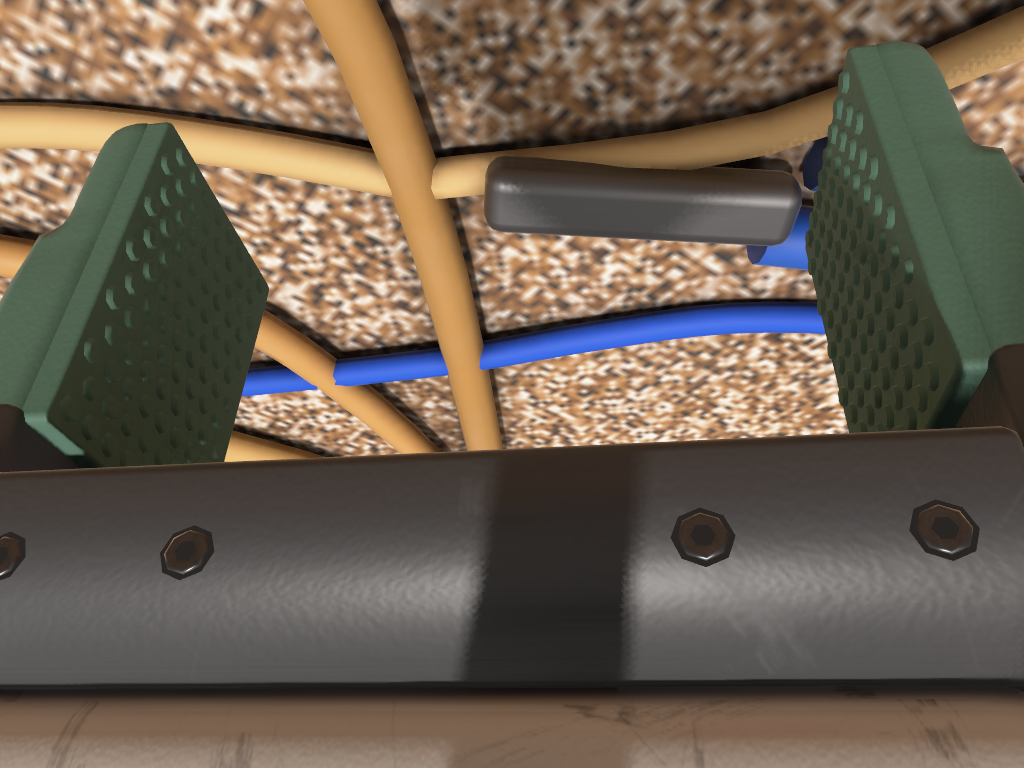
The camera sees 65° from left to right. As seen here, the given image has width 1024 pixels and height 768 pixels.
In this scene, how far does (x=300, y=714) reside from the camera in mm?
60

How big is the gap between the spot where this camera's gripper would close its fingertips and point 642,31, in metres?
0.20

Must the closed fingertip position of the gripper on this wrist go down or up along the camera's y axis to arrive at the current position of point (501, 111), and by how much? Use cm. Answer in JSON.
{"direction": "up", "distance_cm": 7.9}

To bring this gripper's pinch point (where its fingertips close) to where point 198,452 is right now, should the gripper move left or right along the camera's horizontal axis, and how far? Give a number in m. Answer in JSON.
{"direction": "left", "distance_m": 0.046}

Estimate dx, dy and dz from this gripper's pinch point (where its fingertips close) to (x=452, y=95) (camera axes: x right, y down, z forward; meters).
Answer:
(-0.023, -0.084, 0.193)

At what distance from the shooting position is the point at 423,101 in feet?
1.06

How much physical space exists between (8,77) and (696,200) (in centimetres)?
27.8

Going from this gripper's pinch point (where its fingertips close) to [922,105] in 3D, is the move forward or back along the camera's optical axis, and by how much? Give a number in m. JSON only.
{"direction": "back", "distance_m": 0.032}

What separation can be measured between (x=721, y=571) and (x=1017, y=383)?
35 mm

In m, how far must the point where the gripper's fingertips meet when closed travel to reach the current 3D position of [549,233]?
0.21

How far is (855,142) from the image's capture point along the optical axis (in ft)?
0.34

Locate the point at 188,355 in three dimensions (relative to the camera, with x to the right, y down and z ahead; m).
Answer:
(-0.048, -0.004, 0.119)

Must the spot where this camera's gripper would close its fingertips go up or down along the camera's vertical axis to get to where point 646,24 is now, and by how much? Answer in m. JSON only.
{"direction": "up", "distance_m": 0.100}

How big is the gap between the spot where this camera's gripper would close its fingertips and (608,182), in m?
0.20

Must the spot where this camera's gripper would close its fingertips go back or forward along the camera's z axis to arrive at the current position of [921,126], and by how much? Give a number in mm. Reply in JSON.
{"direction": "back", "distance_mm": 33}

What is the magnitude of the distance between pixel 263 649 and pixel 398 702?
0.01 m

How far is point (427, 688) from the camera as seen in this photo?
6.3cm

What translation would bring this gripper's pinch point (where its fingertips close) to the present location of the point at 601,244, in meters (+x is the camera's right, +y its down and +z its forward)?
(0.043, -0.036, 0.260)

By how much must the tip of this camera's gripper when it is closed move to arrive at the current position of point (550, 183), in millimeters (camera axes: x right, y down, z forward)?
(16, -48, 191)

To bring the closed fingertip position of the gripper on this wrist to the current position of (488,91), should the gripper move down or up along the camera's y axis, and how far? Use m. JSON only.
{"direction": "up", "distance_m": 0.084}
